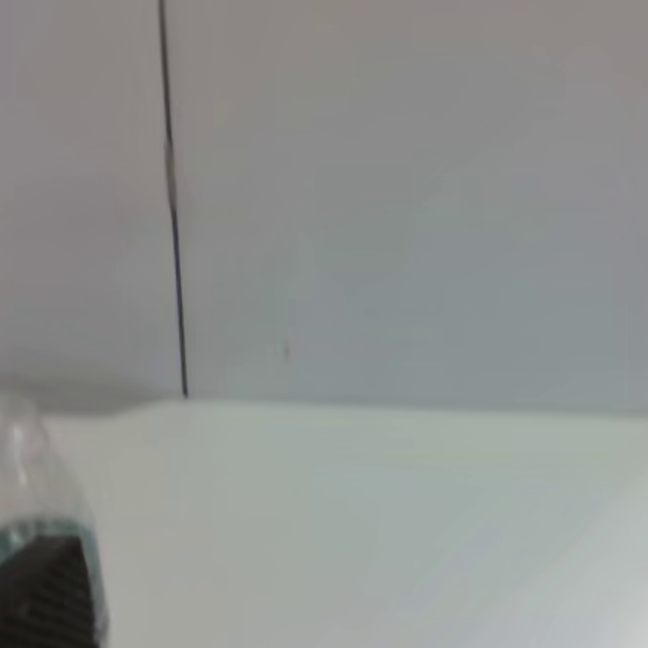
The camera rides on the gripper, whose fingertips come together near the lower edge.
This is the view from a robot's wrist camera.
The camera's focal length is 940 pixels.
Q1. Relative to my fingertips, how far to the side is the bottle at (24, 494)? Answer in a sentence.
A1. The side-to-side move that centers the gripper on the bottle at (24, 494) is 20.4 cm to the left.

